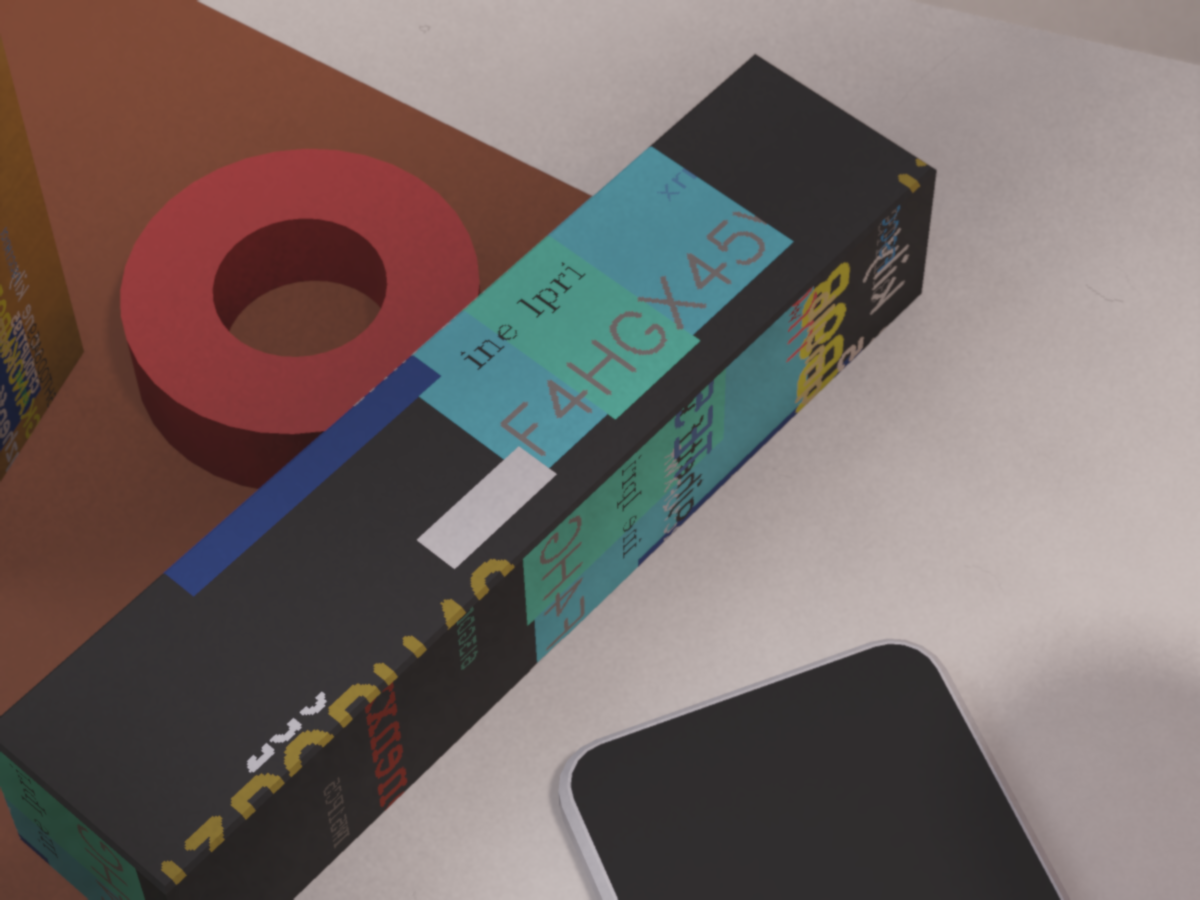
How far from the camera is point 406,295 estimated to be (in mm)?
545

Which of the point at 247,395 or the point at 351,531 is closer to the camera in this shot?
the point at 351,531

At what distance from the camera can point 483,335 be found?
0.516 metres

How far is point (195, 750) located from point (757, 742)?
0.316 feet

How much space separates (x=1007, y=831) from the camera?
49.4 centimetres

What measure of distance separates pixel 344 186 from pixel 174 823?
5.73 inches

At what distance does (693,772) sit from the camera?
0.501 metres

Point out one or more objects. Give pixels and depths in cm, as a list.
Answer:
- box (470,507): 49.6 cm

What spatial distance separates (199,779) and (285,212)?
0.429ft

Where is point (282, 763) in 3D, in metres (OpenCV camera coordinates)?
(-0.050, 0.049, 0.469)

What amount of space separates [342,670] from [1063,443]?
14.9cm

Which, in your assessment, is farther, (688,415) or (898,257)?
(898,257)

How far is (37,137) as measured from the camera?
593mm

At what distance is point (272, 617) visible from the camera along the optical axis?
484mm

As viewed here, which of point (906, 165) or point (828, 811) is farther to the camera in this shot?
point (906, 165)

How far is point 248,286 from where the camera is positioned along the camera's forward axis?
0.564 meters

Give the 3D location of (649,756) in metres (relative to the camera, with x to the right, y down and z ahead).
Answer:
(0.008, 0.052, 0.503)

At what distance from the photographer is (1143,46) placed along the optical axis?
1496 mm
